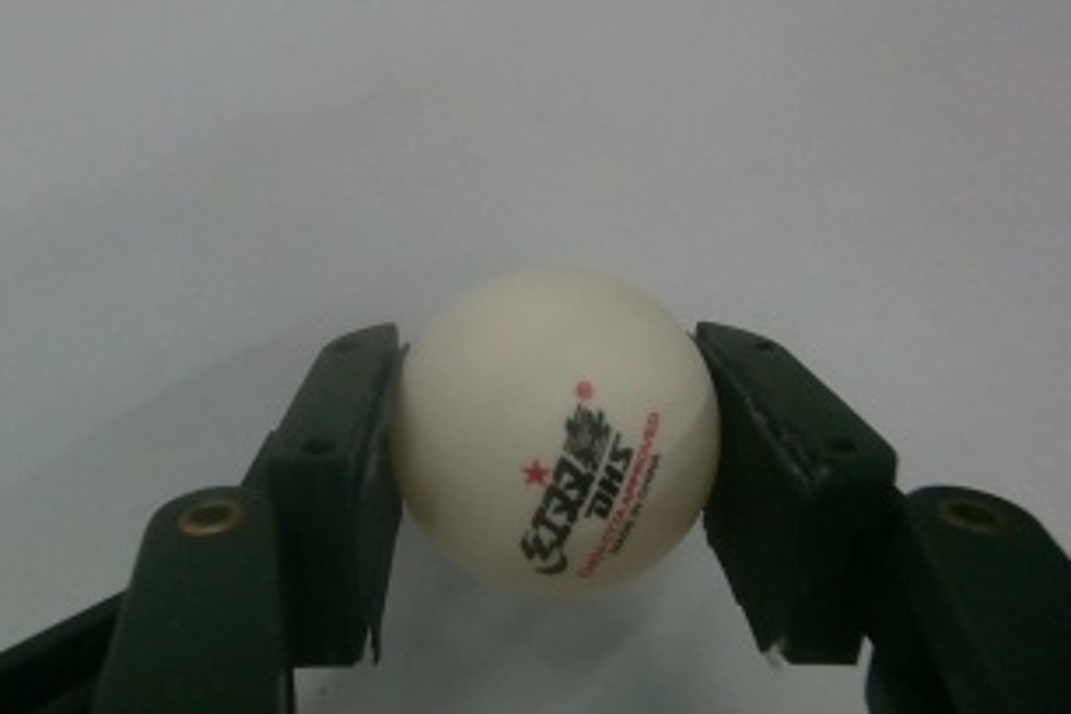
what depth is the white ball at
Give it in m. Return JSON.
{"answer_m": 0.069}

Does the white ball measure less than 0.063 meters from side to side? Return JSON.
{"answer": true}

